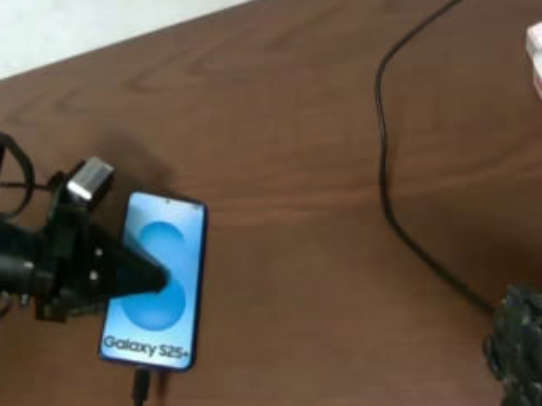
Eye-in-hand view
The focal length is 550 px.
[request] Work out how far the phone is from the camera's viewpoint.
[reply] About 17.9 in
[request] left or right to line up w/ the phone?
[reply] Left
